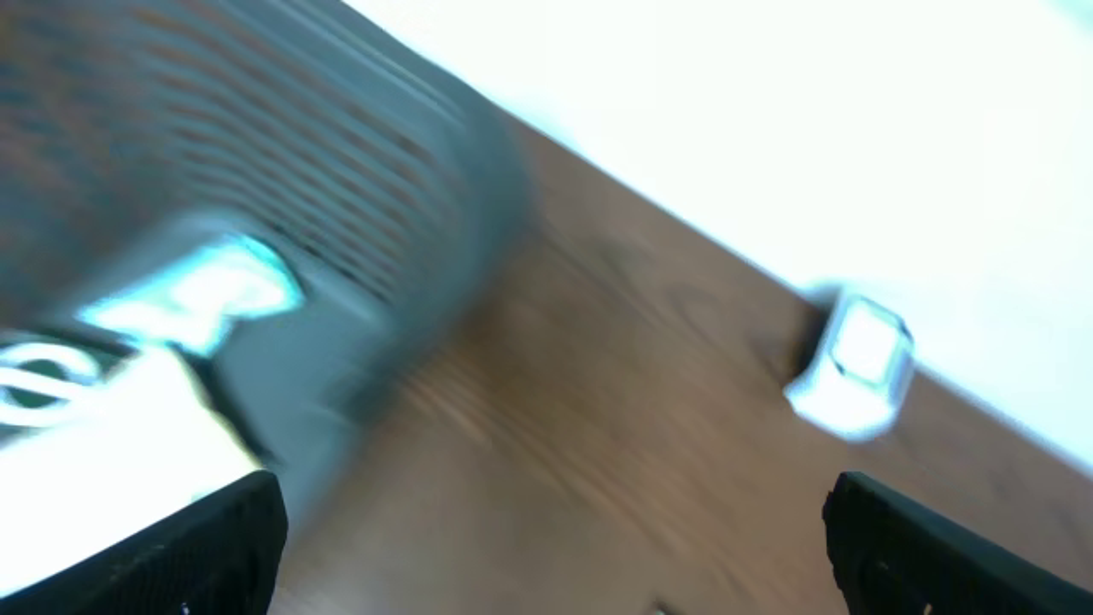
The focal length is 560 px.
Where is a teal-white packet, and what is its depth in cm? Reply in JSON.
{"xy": [216, 281], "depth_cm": 42.0}
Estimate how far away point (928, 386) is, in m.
0.659
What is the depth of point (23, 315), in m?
0.386
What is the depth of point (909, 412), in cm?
63.5
